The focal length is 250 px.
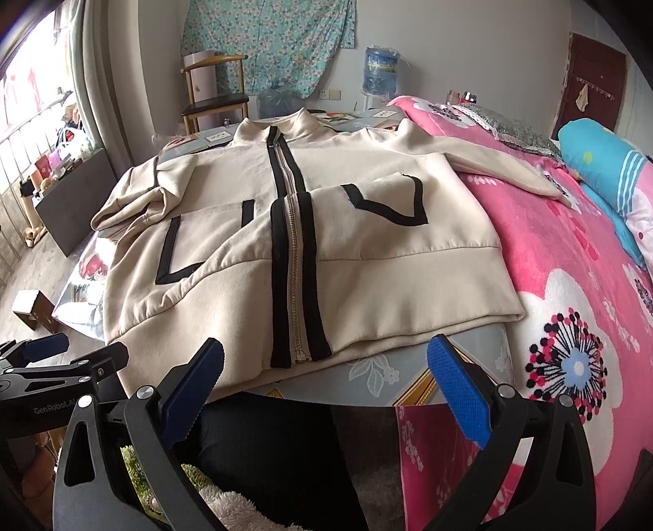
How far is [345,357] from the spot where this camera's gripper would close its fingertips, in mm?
74

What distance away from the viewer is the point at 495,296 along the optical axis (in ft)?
0.698

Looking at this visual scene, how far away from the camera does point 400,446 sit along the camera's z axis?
1.527 feet

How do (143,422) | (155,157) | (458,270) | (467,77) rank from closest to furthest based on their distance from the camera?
(143,422) → (458,270) → (155,157) → (467,77)

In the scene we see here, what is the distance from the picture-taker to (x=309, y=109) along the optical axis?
1678mm

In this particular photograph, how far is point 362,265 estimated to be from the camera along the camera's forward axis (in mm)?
248

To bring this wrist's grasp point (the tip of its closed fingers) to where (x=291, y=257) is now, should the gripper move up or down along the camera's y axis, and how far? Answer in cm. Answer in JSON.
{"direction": "up", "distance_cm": 4.8}

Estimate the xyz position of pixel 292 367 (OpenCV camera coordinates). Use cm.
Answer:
(-2.5, 7.6, 18.8)

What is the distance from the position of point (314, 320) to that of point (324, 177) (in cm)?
25.2

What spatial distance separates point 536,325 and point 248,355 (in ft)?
0.963

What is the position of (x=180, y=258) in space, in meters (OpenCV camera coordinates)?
(-0.165, -0.014, 0.257)

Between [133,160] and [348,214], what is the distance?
1984 millimetres

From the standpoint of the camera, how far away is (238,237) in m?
0.211

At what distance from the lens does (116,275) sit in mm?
231

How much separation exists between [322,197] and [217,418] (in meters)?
0.240

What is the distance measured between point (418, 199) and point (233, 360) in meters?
0.295

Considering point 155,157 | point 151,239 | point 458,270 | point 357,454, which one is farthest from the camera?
point 357,454

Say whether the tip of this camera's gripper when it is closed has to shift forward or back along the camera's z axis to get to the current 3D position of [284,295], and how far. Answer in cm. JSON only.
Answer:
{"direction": "forward", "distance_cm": 7.0}

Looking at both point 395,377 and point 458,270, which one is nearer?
point 395,377

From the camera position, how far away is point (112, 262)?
0.791 ft

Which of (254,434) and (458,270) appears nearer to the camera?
(254,434)

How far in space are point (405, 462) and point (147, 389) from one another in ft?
1.928

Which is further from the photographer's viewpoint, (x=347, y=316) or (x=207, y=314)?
(x=347, y=316)

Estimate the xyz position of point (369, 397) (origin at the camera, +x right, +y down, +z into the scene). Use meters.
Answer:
(0.037, 0.100, 0.177)

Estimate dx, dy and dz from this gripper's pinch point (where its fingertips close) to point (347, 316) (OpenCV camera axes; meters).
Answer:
(0.019, 0.002, 0.082)

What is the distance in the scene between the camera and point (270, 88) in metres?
1.499

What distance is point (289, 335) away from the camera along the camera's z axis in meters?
0.192
